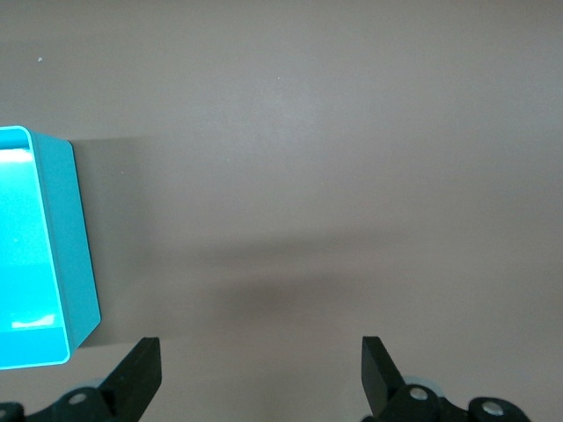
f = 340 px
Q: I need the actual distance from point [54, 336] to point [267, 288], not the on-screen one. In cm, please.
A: Around 34.5 centimetres.
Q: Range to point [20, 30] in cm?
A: Roughly 50.0 centimetres from the viewpoint.
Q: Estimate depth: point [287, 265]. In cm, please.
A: 55.6 centimetres from the camera.
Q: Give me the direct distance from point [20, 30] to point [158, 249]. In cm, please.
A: roughly 38.0 centimetres
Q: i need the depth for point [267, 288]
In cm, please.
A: Its depth is about 56.1 centimetres.
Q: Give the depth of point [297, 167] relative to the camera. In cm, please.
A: Somewhere near 53.4 centimetres.
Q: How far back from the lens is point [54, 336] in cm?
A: 53.6 centimetres or so.
